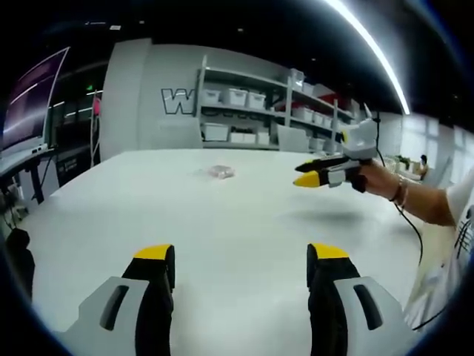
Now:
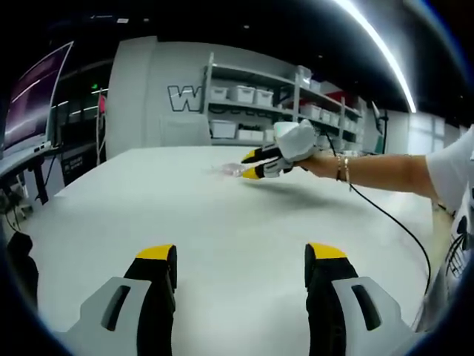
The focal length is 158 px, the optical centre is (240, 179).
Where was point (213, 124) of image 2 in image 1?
[206, 127]
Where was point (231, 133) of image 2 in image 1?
[223, 135]
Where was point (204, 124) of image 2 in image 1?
[196, 127]
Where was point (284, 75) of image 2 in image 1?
[276, 78]
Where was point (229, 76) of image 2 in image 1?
[221, 79]
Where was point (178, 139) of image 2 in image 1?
[170, 141]
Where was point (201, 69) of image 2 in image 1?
[194, 72]
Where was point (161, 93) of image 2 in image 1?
[155, 95]
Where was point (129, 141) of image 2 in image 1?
[122, 143]
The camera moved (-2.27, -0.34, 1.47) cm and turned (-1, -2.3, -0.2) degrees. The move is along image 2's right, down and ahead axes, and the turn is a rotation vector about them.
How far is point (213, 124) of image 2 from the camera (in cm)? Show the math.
Same point in image 1: (206, 127)
Lens distortion: small
Without the rotation = (206, 127) rotated by (1, 2.3, 0.2) degrees = (213, 124)
Shift in x = 213 - 213 = 0 px, too small to triangulate
Estimated depth ≈ 224.6 cm
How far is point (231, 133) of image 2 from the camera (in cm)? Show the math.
Same point in image 1: (223, 135)
Lens distortion: small
Without the rotation = (223, 135) rotated by (1, 2.3, 0.2) degrees = (229, 132)
Shift in x = 229 - 231 = -2 px, too small to triangulate
Estimated depth ≈ 236.9 cm
